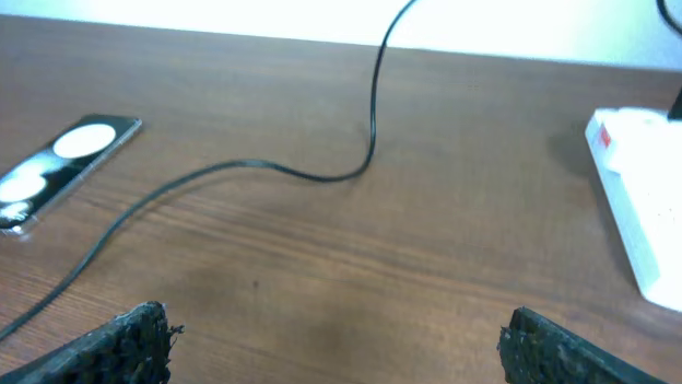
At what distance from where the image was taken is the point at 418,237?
26.5 centimetres

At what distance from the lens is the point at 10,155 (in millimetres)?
352

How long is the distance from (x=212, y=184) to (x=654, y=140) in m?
0.350

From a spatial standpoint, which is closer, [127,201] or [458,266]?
[458,266]

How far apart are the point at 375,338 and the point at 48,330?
0.657ft

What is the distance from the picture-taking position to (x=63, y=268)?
0.819 feet

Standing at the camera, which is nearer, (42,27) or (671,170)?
(671,170)

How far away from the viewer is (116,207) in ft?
0.967

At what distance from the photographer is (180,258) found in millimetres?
254

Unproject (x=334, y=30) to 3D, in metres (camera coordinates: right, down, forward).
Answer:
(-0.010, -0.254, 0.555)

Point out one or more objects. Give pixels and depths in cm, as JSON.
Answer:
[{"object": "white elongated power strip", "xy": [638, 205], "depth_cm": 25.2}]

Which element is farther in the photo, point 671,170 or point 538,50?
point 538,50

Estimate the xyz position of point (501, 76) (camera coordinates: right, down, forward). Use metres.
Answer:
(0.210, -0.152, 0.464)

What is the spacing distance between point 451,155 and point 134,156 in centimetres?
30.8

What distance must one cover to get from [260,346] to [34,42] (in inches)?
27.46

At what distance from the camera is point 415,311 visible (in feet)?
0.726

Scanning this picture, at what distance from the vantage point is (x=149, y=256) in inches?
10.10

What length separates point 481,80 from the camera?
455 mm
